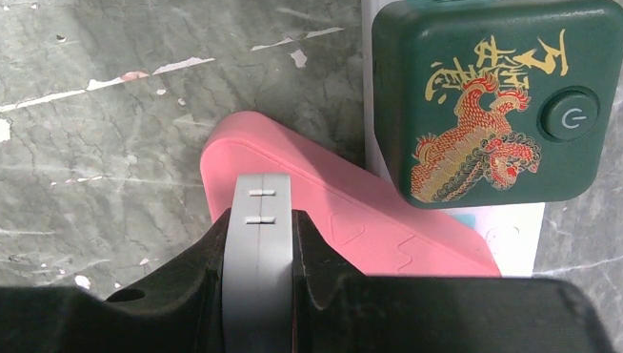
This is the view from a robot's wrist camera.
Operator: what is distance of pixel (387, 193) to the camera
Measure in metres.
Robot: 0.171 m
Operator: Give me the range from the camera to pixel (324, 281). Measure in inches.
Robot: 3.3 in
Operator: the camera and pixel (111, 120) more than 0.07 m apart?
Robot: yes
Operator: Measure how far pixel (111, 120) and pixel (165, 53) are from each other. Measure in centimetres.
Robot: 3.5 cm
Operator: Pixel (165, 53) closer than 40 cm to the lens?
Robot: yes
